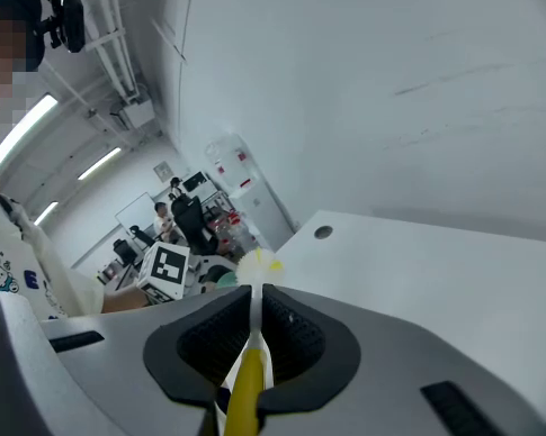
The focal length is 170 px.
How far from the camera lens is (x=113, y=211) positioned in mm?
3571

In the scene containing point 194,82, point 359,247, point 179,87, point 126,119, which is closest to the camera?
point 359,247

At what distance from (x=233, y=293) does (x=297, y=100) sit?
2.589 ft

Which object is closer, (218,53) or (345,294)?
(345,294)

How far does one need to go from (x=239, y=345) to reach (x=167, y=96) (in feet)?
10.125

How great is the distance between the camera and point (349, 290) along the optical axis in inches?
14.65

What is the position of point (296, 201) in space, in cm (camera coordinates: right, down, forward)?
(17.2, -11.7, 123.4)

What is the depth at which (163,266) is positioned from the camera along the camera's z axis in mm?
226

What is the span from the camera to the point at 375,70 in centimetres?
35.6

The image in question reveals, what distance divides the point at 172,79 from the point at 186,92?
0.351 m

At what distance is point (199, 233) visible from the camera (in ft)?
5.994

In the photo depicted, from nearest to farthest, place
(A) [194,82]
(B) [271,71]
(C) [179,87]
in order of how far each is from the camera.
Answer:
(B) [271,71], (A) [194,82], (C) [179,87]

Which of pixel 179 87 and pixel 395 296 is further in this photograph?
pixel 179 87

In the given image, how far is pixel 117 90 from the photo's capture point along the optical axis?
137.9 centimetres

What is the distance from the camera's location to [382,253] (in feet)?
1.299

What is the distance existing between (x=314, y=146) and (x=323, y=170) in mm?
130

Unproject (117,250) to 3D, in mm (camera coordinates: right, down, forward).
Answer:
(-4110, 964, 3522)

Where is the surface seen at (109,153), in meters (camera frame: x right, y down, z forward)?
(-3.719, -1.420, 2.734)

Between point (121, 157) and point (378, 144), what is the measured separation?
5.663 m

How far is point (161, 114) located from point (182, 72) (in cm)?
260.9

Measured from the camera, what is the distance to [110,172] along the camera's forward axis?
11.320 feet

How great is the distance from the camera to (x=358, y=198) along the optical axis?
770mm
